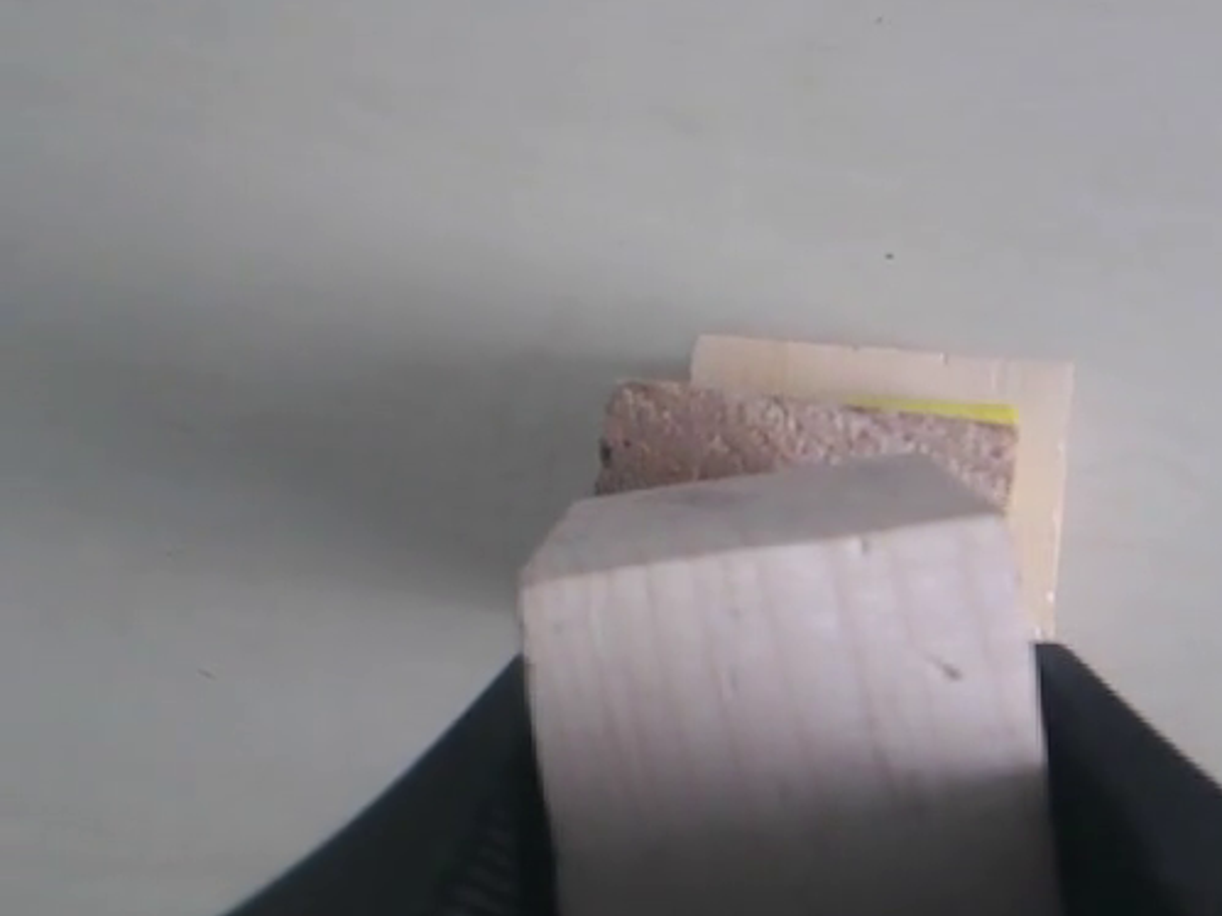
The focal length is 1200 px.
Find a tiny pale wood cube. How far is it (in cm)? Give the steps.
Location: (787, 704)
Edge pixels: (545, 787), (1039, 726)
Size in pixels = sqrt((1039 - 545)^2 + (787 - 726)^2) = 498 px
Physical size: about 3.8 cm
Depth = focal length * physical size / size in pixels = 1200 * 3.8 / 498 = 9.2 cm
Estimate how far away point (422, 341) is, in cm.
35.7
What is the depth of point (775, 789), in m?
0.091
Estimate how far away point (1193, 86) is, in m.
0.331
